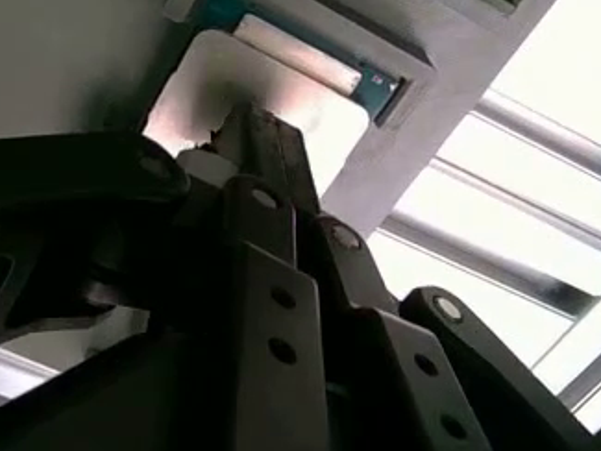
- Which sits further from the lens, the point at (335,385) or the plate located at (198,97)? Answer in a sentence.
- Of the plate located at (198,97) and the point at (335,385), the one farther from the camera is the plate located at (198,97).
- camera to the point at (468,191) distance pls
Answer in a sentence.
- The z-distance from the camera to the point at (468,191) is 7.8 inches.
- From where this photo was taken, how far away is the point at (368,335)? Answer in a sentence.
- The depth of the point at (368,335) is 4.1 inches.
- which is nearer, the point at (4,43) or the point at (492,357)
Answer in a sentence.
- From the camera's viewpoint, the closer of the point at (4,43) and the point at (492,357) is the point at (492,357).
- How far is the plate located at (198,97) away from the point at (4,43)? Answer in a sentence.
- The actual distance between the plate located at (198,97) and the point at (4,43) is close to 1.9 inches.
- At what distance from the camera does the point at (402,307) appear? Answer in a sentence.
- The depth of the point at (402,307) is 5.0 inches.
